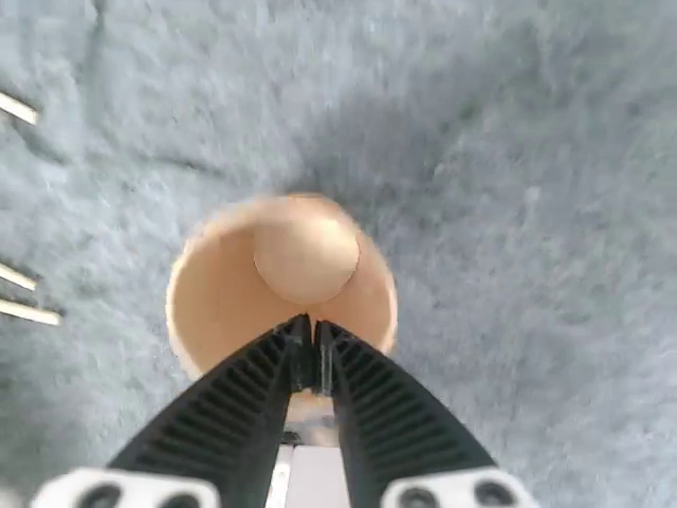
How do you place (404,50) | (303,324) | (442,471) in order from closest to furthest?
(442,471) < (303,324) < (404,50)

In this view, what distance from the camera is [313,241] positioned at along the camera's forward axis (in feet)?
0.692

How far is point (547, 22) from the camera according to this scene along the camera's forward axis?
0.651ft

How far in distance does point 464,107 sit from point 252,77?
0.093 metres

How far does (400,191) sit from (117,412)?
0.187m

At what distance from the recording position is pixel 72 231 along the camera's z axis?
226 mm

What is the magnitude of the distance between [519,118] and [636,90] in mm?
50

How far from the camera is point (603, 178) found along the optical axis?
217 millimetres

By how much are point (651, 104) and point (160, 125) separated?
0.215 meters

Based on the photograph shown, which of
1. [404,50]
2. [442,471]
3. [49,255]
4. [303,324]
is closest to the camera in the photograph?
[442,471]

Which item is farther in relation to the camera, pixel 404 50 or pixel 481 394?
pixel 481 394

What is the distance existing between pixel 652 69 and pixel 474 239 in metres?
0.103

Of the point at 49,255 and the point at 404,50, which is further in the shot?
the point at 49,255

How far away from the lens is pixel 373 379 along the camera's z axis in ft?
0.353

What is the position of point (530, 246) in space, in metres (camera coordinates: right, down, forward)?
(0.085, -0.004, 0.226)

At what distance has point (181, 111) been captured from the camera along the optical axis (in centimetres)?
21.1

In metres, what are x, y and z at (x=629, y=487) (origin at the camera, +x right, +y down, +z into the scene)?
(0.155, 0.129, 0.263)

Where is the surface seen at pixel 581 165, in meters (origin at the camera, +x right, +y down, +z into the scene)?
(0.104, -0.040, 0.215)

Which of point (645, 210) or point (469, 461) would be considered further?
point (645, 210)

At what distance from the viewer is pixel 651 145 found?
212mm

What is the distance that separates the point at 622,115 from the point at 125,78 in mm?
216

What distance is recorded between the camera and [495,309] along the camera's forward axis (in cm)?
23.5

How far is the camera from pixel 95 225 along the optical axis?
0.225 meters
